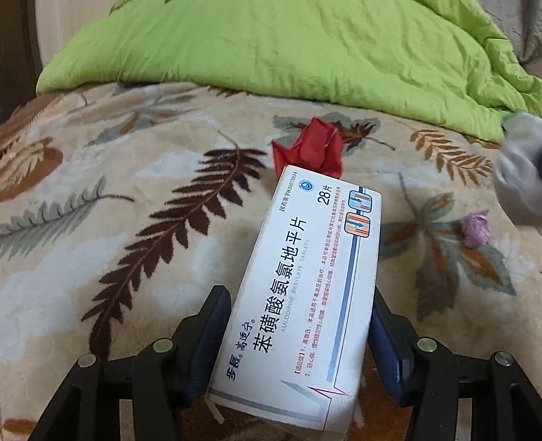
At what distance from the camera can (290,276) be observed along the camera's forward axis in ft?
0.330

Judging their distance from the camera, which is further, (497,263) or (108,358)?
(497,263)

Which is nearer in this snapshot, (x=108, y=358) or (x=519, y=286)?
(x=108, y=358)

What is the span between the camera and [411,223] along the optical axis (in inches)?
8.39

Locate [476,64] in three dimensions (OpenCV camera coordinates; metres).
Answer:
(0.447, -0.352, 0.410)

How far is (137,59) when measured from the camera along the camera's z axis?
1.205ft

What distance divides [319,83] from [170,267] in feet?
1.136

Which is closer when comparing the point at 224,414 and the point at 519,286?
the point at 224,414

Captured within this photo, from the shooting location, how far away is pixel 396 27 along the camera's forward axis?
40.3 cm

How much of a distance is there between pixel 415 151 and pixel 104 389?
1.203ft

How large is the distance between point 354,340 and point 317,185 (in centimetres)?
7.1

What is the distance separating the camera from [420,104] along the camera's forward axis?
372 mm

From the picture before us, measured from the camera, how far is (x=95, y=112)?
1.087 feet

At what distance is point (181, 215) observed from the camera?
0.199 metres

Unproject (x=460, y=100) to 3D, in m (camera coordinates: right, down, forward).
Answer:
(0.341, -0.221, 0.380)

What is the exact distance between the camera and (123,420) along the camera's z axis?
9.4 cm

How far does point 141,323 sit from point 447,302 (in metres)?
0.199
